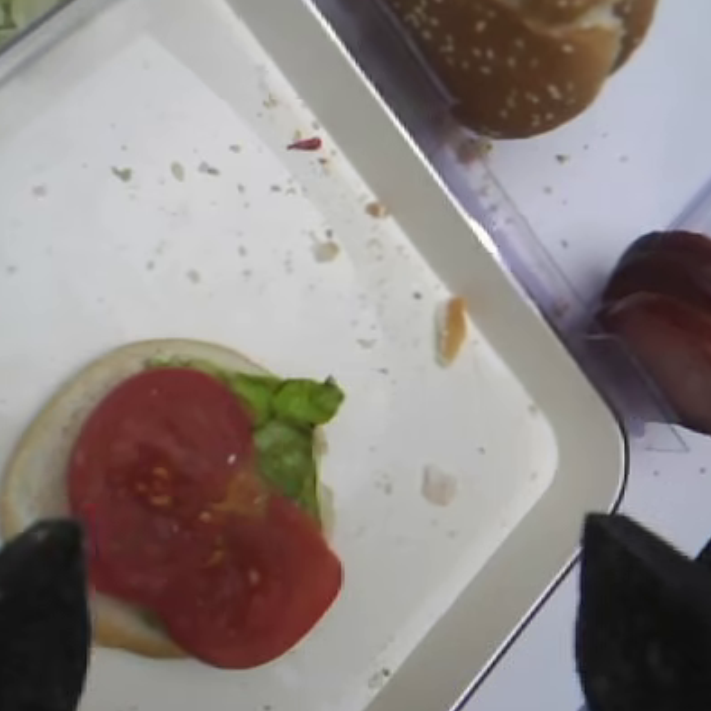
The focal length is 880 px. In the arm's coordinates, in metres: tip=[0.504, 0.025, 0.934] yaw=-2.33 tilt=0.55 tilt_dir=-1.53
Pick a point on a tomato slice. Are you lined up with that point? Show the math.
Tomato slice: pixel (192, 538)
Going straight down, the gripper lands at: (150, 490)
Error right in the image ≈ 0.011 m
Error up in the image ≈ -0.013 m
Image right, in the arm's axes = (cos(yaw), sin(yaw)) = (cos(-2.33), sin(-2.33)) = (-0.688, -0.725)
Image up, in the arm's axes = (-sin(yaw), cos(yaw)) = (0.725, -0.688)
Move = error right * image right + error up * image up = 0.011 * (-0.688, -0.725) + (-0.013) * (0.725, -0.688) = (-0.017, 0.001) m
Target = tip + move = (0.504, 0.025) + (-0.017, 0.001) = (0.487, 0.026) m
Length of the move = sqrt((-0.017)^2 + 0.001^2) = 0.017 m
Lined up (within 0.02 m)? 0.017 < 0.02, so yes
